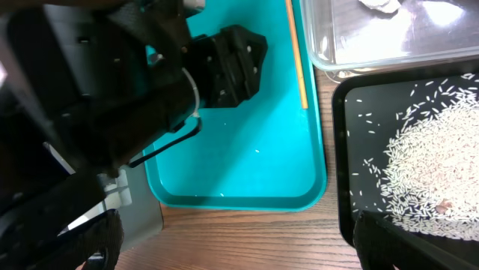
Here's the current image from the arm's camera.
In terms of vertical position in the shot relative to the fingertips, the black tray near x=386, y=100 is further up.
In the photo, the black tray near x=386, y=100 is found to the right of the gripper.
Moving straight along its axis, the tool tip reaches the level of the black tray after 184 millimetres.
